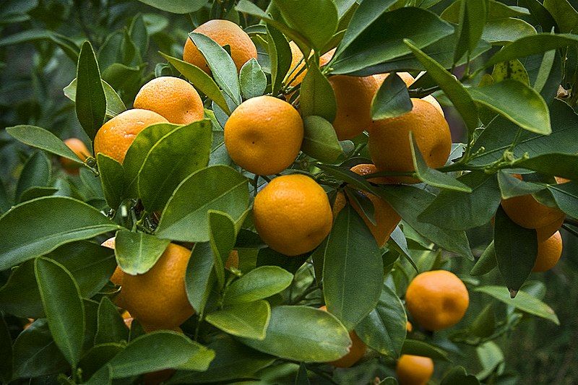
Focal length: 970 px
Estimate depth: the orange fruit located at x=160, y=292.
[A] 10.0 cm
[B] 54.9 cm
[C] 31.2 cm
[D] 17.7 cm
[B] 54.9 cm
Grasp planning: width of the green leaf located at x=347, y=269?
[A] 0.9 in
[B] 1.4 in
[B] 1.4 in
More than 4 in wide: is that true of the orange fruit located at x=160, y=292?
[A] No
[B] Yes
[A] No
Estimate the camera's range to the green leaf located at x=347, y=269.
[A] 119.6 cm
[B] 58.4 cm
[B] 58.4 cm
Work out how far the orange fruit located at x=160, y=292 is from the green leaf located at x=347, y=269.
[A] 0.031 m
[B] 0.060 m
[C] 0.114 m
[C] 0.114 m
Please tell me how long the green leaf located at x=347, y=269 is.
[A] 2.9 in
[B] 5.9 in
[A] 2.9 in
